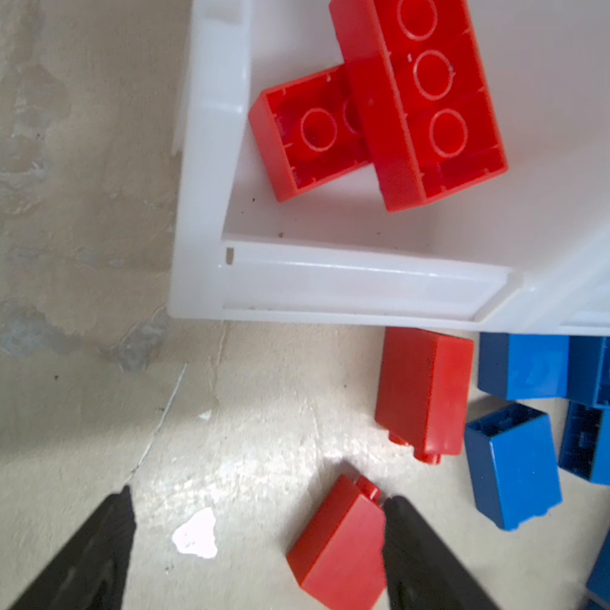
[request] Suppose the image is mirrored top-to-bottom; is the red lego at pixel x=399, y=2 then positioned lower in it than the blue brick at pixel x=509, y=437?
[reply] Yes.
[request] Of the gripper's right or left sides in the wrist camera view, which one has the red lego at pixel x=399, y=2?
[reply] Right.
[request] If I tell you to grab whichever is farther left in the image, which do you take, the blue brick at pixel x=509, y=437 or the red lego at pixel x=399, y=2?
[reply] The red lego.
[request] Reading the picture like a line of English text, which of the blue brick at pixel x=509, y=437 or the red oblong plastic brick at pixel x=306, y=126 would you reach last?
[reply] The blue brick.
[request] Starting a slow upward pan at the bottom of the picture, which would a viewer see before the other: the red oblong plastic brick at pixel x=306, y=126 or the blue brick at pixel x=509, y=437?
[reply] The blue brick.
